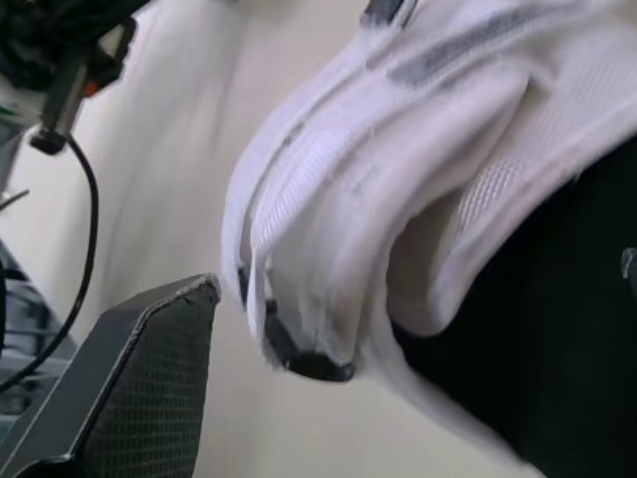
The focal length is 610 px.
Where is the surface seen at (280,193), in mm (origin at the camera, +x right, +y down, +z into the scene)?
(-8, -10, 130)

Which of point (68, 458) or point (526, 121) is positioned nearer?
point (68, 458)

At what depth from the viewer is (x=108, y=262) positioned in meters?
0.43

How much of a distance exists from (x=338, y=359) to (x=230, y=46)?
0.966 ft

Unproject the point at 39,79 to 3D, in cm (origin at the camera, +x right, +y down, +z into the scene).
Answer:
(-12.5, -7.2, 28.4)

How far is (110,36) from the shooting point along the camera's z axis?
275mm

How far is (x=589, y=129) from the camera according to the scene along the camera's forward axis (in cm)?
10.9

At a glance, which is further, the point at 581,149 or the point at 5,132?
the point at 5,132

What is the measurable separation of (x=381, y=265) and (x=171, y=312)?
0.133 feet

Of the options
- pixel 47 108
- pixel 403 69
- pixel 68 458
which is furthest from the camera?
pixel 47 108

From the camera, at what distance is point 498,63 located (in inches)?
4.46

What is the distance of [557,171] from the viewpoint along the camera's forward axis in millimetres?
110

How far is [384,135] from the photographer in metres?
0.12

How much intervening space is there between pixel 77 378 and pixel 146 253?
32.9 cm

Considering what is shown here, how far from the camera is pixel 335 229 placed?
0.12m

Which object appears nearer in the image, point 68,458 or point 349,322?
point 68,458

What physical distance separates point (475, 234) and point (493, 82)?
29mm

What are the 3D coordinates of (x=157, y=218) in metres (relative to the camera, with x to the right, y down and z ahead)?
(-0.101, -0.013, 0.392)

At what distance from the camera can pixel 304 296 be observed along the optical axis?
12.1cm

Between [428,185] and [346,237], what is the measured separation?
1.8 centimetres

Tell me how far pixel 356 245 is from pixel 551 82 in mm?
50

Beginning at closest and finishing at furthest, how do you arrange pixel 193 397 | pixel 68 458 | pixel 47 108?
pixel 68 458, pixel 193 397, pixel 47 108

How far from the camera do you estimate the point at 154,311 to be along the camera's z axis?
0.08m
